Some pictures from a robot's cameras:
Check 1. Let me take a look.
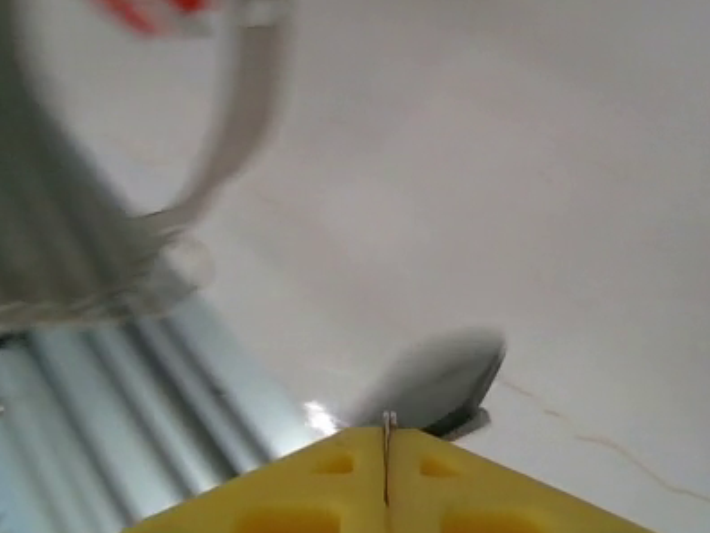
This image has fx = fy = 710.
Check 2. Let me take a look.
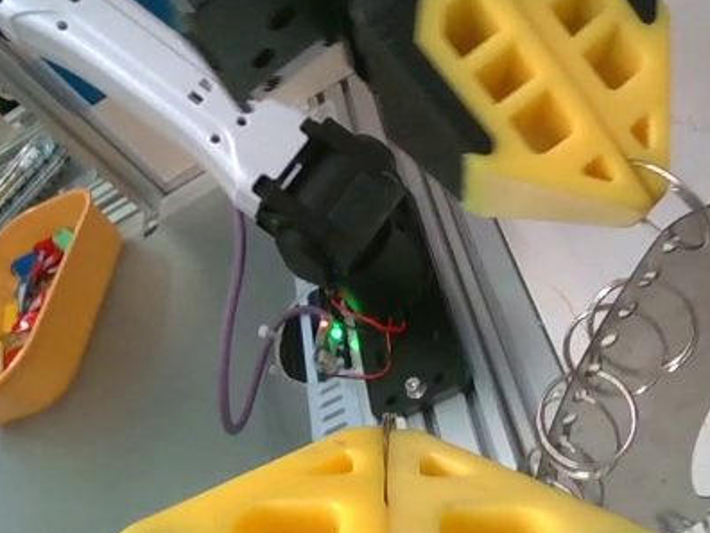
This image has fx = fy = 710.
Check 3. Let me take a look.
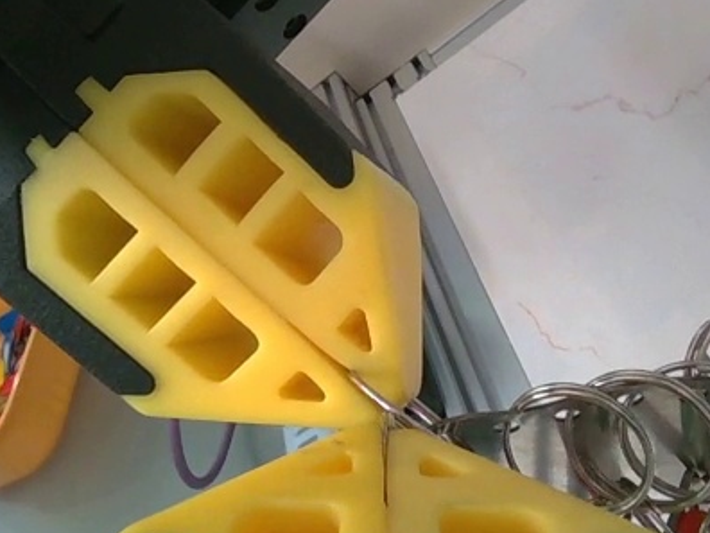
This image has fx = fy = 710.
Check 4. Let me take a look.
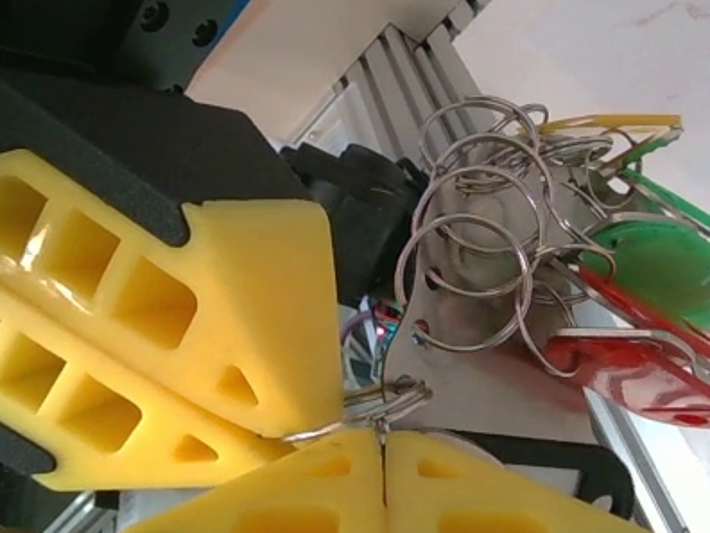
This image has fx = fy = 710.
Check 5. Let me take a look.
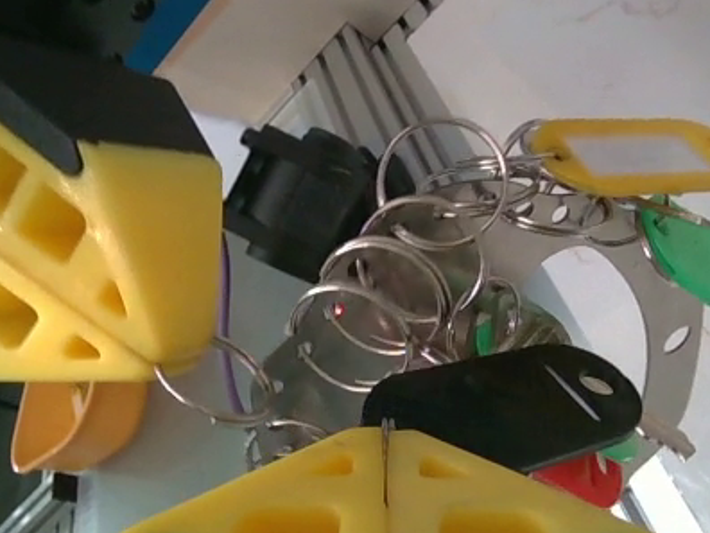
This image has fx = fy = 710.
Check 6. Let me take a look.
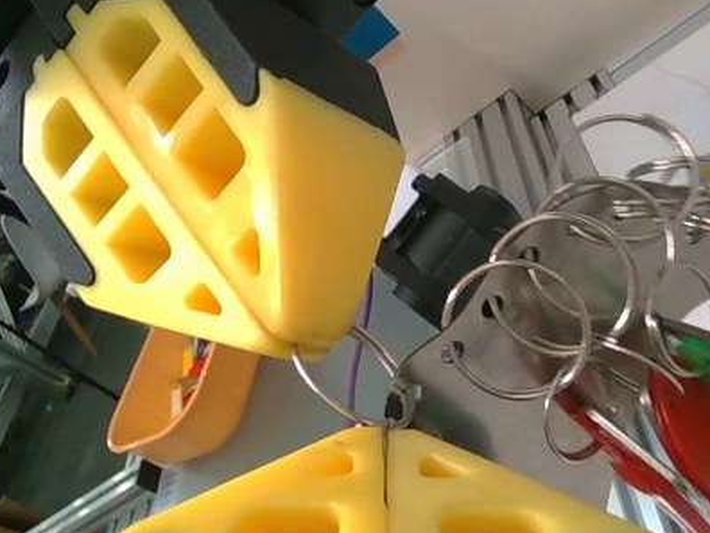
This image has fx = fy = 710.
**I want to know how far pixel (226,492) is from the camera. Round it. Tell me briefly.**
Looks like 0.08 m.

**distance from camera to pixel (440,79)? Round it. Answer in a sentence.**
It's 0.71 m away.

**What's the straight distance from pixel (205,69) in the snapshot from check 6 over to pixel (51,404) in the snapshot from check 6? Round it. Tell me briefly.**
Best guess: 3.98 m.

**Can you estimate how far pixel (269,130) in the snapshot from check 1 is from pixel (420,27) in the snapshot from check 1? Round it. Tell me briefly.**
Estimated: 0.09 m.

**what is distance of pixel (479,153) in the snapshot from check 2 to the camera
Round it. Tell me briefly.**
About 0.13 m from the camera.

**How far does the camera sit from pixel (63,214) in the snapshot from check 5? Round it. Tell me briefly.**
Depth: 0.12 m.

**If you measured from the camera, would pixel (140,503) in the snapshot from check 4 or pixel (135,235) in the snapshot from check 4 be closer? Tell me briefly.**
Pixel (135,235) in the snapshot from check 4.

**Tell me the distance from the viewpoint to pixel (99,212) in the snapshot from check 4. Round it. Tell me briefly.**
0.09 m.

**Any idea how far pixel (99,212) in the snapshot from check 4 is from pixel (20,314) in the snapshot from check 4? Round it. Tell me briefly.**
Best guess: 0.02 m.

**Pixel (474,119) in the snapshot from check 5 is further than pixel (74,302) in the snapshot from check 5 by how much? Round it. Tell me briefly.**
Around 0.40 m deeper.

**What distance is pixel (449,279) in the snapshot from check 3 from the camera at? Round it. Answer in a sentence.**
It's roughly 0.48 m from the lens.

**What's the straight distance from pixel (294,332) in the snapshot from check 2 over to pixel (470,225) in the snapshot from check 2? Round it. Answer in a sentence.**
They're about 0.16 m apart.

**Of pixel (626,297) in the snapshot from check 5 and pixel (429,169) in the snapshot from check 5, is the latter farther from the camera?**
Yes.

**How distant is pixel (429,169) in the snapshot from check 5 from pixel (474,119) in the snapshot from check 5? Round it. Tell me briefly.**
~0.05 m

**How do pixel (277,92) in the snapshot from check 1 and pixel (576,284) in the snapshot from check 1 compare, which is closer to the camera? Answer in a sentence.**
It's pixel (576,284) in the snapshot from check 1.

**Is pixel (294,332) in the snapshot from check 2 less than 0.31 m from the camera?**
No.

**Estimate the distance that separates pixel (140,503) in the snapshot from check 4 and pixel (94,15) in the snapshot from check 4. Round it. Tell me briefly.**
Roughly 0.66 m.

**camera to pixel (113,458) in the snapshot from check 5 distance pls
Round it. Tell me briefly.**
About 0.72 m from the camera.

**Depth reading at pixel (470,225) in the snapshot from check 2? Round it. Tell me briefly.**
0.53 m, roughly.

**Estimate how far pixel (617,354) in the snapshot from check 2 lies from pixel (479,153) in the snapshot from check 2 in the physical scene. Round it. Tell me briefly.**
About 0.06 m apart.

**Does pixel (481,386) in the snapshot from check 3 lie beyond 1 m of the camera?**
No.

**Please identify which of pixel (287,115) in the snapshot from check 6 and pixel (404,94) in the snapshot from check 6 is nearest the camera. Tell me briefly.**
Closer: pixel (287,115) in the snapshot from check 6

